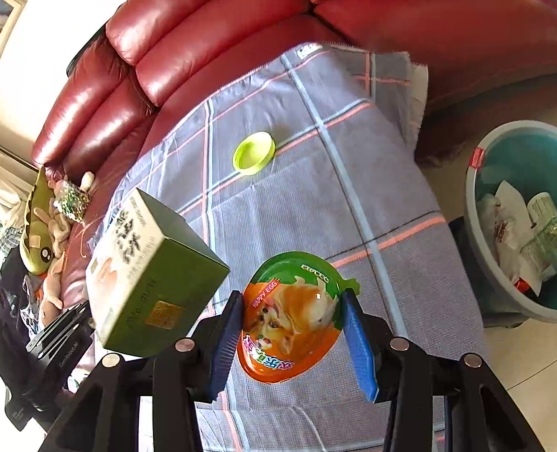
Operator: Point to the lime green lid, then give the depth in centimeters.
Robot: (255, 153), 30.6 centimeters
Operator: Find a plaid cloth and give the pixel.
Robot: (338, 197)
